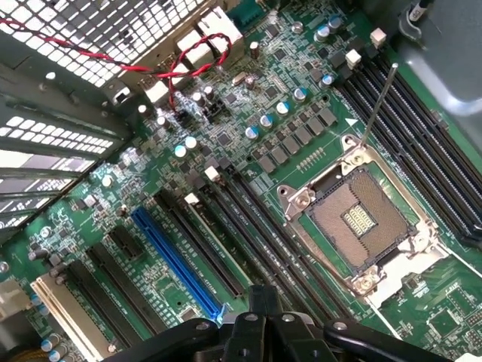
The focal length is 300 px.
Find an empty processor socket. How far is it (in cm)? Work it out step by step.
Pixel: (361, 219)
Edge pixels: (333, 187), (385, 255)
Apparent span = sqrt((385 - 333)**2 + (255 - 187)**2) = 86 px
Actual span ~ 5.8 cm
Distance = focal length * actual span / apparent span = 300 * 5.8 / 86 = 20.2 cm
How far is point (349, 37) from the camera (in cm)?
20.1
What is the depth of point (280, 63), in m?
0.204
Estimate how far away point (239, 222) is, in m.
0.203
